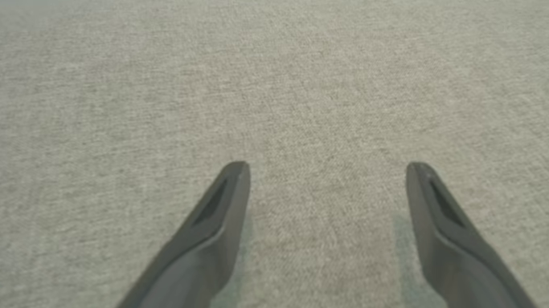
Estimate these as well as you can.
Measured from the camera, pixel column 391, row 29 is 7.9 in away.
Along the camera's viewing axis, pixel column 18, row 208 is 4.6 in out.
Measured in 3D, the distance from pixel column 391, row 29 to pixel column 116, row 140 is 5.7 in.
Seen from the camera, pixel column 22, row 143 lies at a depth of 5.4 in.
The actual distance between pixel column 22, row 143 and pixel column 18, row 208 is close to 1.2 in.
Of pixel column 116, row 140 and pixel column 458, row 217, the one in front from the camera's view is pixel column 458, row 217.
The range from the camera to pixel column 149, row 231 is 4.3 in.
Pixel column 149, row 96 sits 6.1 in from the camera.
